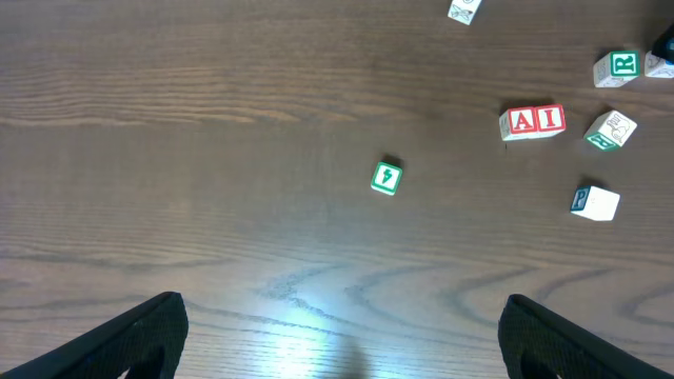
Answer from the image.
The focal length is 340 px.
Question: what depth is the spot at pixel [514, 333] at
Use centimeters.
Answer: About 8.8 centimeters.

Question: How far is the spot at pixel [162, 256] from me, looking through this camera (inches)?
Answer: About 17.7 inches.

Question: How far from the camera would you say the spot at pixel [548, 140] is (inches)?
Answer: About 16.0 inches.

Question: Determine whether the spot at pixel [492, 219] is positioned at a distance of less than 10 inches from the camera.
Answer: No.

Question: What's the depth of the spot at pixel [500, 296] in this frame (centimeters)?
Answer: About 39.6 centimeters.

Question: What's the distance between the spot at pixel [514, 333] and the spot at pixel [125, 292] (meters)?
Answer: About 0.499 meters.

